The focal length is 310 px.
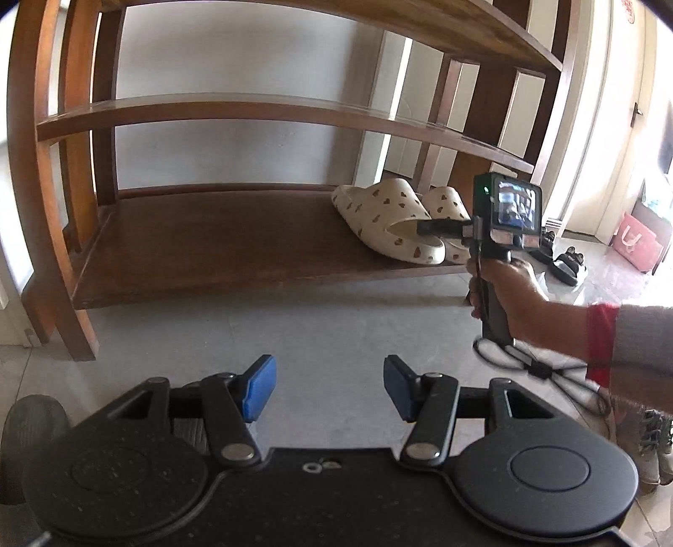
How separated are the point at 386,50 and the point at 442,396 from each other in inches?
26.72

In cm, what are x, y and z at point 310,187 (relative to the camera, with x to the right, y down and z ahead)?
(-4.6, -21.7, 64.8)

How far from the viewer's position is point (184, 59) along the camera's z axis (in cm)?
40.8

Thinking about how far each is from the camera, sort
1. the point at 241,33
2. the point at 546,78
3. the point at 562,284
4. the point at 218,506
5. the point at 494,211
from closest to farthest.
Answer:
the point at 218,506 < the point at 494,211 < the point at 546,78 < the point at 241,33 < the point at 562,284

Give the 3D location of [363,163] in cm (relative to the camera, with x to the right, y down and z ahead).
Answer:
(7.0, -28.1, 65.9)

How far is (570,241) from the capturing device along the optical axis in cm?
114.9

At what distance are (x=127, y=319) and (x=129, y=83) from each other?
0.43 m

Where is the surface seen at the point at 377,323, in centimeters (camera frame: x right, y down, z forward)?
(6.7, 5.1, 45.9)

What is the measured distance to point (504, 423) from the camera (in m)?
0.07

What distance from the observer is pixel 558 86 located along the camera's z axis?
0.30m

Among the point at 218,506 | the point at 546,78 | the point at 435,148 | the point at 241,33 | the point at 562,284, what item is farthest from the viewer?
the point at 562,284

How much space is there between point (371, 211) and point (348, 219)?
50 mm

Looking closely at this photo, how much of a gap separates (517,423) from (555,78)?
0.51 meters

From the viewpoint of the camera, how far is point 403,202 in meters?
0.41

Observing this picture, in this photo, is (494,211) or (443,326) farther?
(443,326)

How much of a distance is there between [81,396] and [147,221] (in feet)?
0.86

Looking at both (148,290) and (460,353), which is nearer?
(148,290)

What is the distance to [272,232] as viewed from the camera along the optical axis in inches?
16.70

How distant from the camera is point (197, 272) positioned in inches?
12.82

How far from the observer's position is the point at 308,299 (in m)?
0.47

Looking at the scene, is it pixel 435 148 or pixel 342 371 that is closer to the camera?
pixel 342 371

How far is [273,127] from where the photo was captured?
0.56m

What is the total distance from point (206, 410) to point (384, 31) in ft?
2.34
